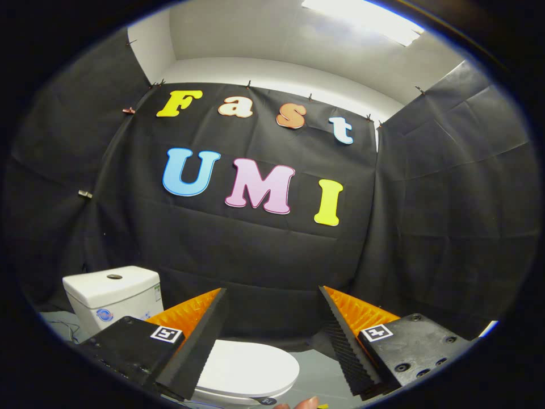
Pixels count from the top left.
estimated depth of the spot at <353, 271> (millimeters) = 1035
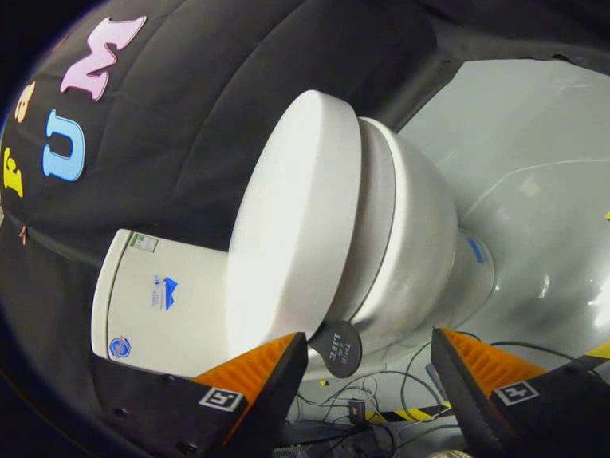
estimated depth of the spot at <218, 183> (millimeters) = 864
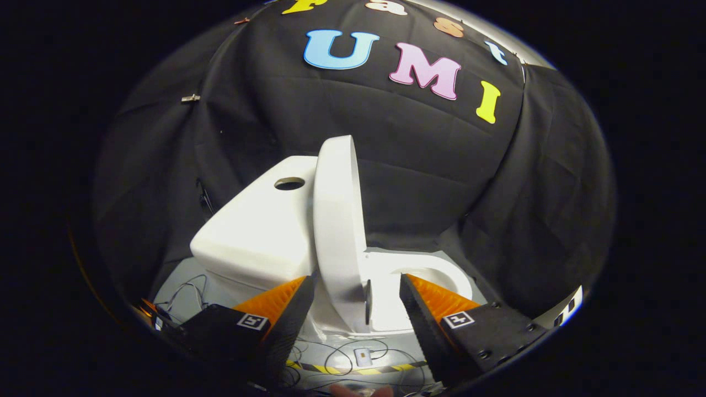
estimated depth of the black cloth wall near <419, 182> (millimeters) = 889
